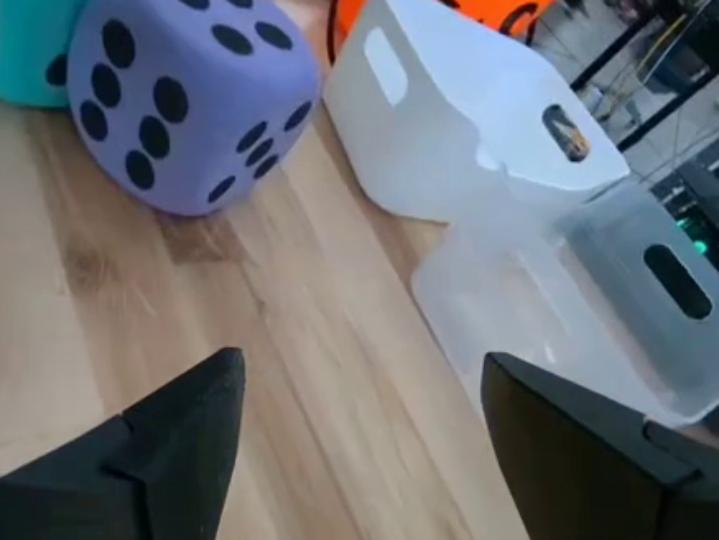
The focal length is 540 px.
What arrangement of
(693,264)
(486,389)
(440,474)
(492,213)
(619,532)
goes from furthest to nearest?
(693,264)
(492,213)
(440,474)
(486,389)
(619,532)

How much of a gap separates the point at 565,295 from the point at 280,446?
5.29 inches

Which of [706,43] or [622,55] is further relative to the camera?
[622,55]

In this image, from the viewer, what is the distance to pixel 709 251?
2.540m

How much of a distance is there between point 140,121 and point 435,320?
178 mm

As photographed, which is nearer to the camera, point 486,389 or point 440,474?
point 486,389

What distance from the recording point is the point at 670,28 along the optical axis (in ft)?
9.439

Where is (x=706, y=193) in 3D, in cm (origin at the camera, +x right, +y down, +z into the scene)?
(158.0, -34.8, 258.1)

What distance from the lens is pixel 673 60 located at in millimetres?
3138

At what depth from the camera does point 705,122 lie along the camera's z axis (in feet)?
10.565

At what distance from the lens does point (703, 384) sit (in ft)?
1.193

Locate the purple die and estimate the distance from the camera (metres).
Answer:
[191, 94], 0.187 metres

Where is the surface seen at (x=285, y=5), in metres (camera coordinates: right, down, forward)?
(-0.061, -0.214, 0.433)

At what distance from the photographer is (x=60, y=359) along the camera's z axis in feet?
0.564

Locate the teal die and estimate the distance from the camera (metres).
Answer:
(4, 48), 0.196 metres

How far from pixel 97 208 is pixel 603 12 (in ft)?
20.135

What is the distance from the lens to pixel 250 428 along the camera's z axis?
0.652 ft

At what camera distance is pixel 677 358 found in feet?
1.269

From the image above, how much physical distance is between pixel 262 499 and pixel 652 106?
3783 mm
